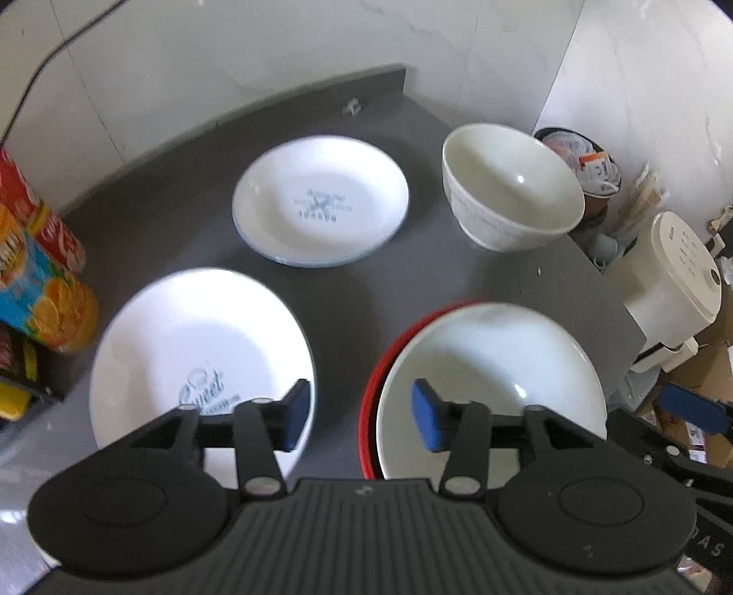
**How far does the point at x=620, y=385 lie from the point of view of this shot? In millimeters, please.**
535 millimeters.

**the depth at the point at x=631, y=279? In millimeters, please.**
445 millimeters.

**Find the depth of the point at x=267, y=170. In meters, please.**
0.347 meters.

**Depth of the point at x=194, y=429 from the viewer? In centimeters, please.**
8.0 centimeters.

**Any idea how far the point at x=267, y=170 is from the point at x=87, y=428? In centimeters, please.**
33.7 centimeters.

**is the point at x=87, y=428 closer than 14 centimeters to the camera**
No.

